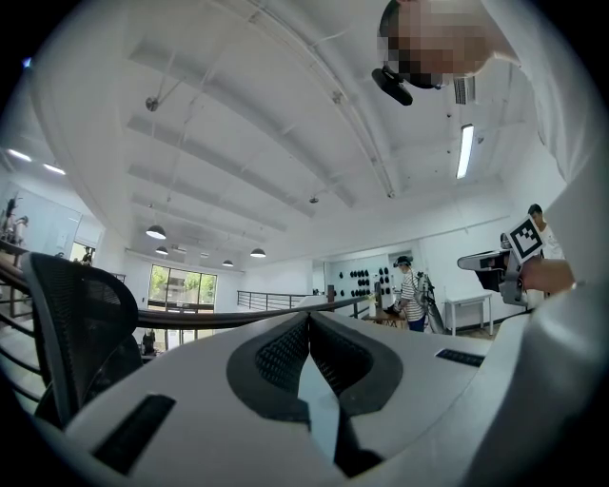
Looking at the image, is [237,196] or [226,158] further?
[237,196]

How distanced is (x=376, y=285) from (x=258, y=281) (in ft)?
15.392

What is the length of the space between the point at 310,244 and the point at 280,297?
89.01 inches

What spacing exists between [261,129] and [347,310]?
4951 mm

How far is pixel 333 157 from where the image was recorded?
2569 mm

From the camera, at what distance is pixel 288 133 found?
6.851 feet

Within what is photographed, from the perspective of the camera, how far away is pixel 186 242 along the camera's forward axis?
182.39 inches

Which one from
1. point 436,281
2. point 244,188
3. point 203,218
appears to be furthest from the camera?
point 203,218

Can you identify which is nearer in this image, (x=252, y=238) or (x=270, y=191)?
(x=270, y=191)

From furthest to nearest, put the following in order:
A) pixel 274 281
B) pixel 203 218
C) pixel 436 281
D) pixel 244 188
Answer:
1. pixel 274 281
2. pixel 203 218
3. pixel 244 188
4. pixel 436 281

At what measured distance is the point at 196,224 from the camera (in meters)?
4.053

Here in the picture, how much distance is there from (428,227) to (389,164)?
1.713 metres

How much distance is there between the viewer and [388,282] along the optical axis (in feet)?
13.835

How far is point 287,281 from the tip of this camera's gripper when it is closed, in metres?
5.116

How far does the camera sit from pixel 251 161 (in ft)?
8.659

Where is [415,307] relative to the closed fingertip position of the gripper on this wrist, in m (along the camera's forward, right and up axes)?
(1.399, 1.418, -0.807)

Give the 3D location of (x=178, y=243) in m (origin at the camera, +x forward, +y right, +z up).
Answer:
(4.335, -4.740, -0.046)

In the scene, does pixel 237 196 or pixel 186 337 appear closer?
pixel 237 196

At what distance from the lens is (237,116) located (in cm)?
169.8

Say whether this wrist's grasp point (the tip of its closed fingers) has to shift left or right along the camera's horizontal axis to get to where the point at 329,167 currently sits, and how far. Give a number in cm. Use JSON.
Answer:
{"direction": "right", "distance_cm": 50.3}

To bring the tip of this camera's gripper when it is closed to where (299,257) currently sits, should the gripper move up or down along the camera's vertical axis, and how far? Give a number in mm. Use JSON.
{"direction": "down", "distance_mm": 470}

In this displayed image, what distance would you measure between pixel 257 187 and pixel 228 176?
73.5 centimetres

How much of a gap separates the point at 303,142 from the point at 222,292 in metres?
6.603

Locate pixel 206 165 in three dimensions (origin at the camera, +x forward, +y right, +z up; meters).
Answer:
(2.528, -2.128, 1.660)

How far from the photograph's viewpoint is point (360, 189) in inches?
135.06

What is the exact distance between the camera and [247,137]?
82.92 inches

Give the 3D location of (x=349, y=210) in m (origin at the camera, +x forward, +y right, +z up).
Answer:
(4.119, 1.307, 0.927)
